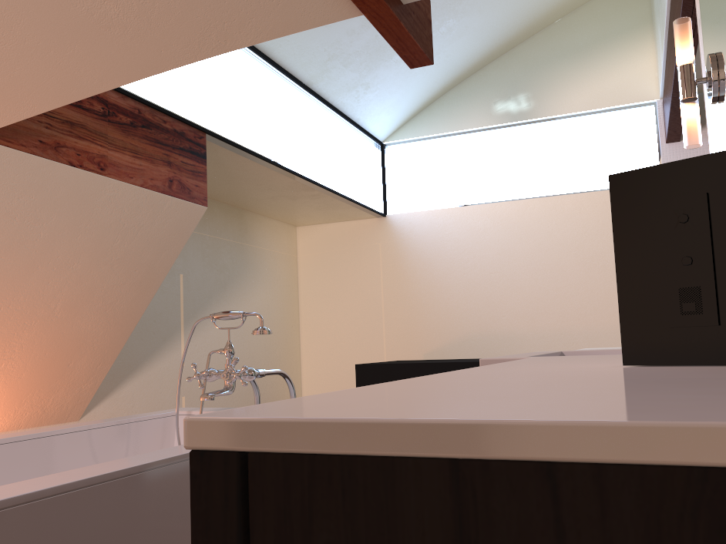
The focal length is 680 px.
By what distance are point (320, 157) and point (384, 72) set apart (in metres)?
0.77

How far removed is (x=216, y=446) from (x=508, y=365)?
49 centimetres

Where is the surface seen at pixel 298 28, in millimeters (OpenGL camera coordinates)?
(-226, 853, -2424)

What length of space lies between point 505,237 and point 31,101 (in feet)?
12.0

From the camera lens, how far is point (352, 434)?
22cm

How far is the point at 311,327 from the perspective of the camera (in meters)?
5.63

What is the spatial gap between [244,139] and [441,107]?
225 cm

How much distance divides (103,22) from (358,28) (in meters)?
2.41

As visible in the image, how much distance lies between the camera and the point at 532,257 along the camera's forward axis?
5.01m

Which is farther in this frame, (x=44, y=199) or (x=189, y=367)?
(x=189, y=367)

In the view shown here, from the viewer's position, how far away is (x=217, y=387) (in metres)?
4.51

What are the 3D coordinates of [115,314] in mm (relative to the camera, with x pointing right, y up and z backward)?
(-1135, -197, -3116)

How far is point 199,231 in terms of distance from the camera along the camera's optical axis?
448cm

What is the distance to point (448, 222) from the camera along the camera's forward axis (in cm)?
528

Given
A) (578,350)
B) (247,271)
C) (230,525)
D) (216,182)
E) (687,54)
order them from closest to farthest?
(230,525) < (578,350) < (687,54) < (216,182) < (247,271)

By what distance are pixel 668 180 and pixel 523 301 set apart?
4555mm

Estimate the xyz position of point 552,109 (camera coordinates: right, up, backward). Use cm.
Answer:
(140, 119, -510)

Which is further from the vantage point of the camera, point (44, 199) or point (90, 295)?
point (90, 295)

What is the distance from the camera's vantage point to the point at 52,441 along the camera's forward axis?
79.1 inches

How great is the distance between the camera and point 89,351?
10.2ft

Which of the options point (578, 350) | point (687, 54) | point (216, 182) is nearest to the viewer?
point (578, 350)

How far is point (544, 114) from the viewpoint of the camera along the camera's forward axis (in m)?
5.12
